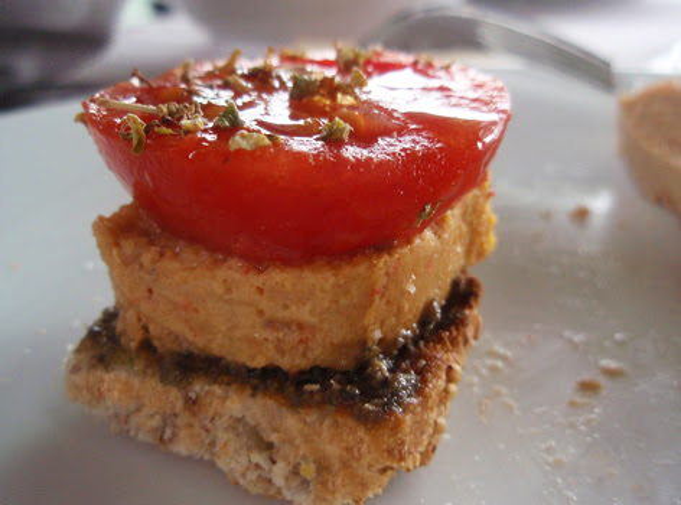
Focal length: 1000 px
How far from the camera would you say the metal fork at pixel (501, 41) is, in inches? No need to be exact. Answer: 9 in
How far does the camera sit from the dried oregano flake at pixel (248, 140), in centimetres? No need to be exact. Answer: 10 cm
